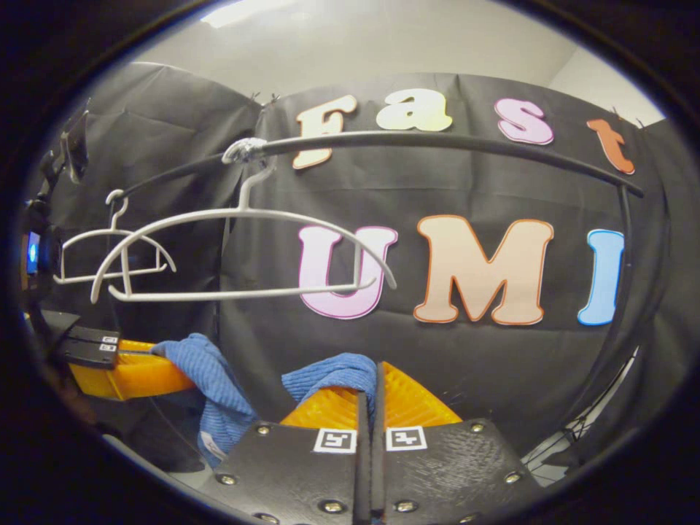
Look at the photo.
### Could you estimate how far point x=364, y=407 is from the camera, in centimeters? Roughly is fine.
9

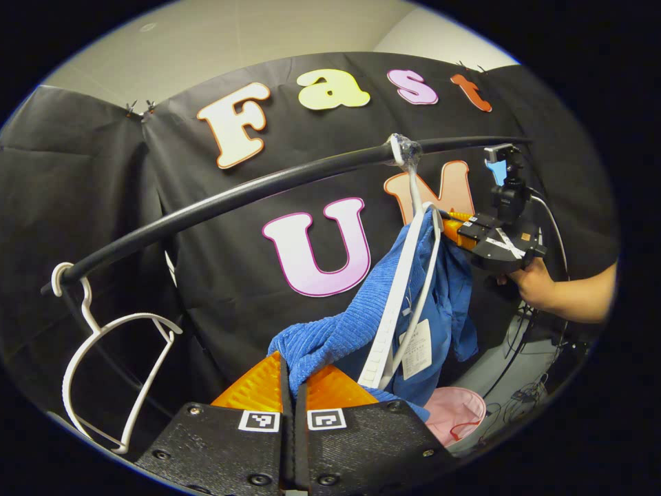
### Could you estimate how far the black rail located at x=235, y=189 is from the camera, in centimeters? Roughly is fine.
14

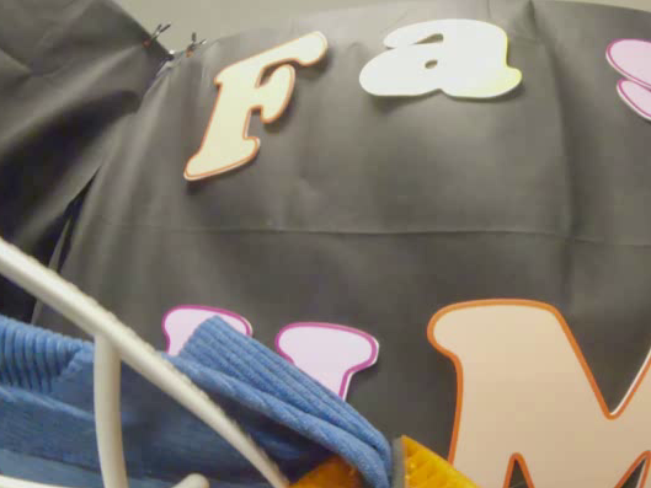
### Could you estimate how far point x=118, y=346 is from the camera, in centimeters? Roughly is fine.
10

